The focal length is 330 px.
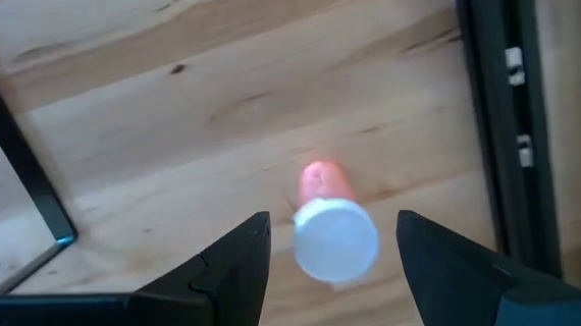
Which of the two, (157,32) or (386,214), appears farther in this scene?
(386,214)

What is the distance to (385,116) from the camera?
0.154 metres

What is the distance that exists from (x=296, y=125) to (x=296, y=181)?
1.10 inches

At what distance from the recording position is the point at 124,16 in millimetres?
145

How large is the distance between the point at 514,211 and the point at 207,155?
5.66 inches

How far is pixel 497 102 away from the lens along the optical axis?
13.1 cm

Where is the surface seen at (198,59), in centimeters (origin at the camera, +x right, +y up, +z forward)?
(-4.1, 4.6, 14.9)

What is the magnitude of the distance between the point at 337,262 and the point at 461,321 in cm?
4.0

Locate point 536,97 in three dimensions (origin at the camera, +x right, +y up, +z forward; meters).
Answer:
(0.099, 0.027, 0.127)

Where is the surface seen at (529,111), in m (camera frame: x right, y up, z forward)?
(0.098, 0.021, 0.129)

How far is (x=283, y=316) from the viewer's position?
185mm

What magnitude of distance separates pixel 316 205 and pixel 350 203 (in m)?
0.010

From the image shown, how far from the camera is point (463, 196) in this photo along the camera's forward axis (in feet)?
0.536

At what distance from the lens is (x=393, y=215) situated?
0.167 m

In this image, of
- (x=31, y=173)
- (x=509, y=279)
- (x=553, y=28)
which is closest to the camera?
(x=509, y=279)

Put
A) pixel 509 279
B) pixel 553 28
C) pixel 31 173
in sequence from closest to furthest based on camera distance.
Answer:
pixel 509 279 < pixel 553 28 < pixel 31 173

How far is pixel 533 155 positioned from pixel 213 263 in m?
0.139

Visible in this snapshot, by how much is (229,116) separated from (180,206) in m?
0.052

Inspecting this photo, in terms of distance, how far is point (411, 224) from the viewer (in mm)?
93

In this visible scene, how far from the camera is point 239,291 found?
7.0cm

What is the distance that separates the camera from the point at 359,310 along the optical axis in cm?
18.4

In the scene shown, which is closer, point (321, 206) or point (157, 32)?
point (321, 206)
